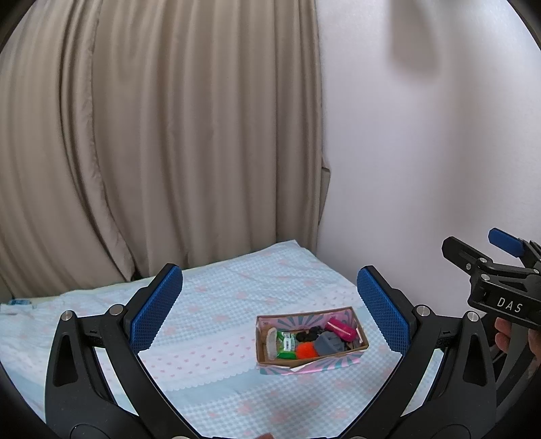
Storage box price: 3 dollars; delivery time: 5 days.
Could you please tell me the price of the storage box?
3 dollars
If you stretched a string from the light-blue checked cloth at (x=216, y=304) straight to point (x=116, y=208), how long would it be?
604 mm
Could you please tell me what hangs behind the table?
Long beige-grey curtains
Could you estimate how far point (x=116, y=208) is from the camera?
751 mm
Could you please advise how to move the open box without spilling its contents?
Keep it level and support it from underneath while lifting it slowly.
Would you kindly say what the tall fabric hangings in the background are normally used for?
Blocking light and giving privacy
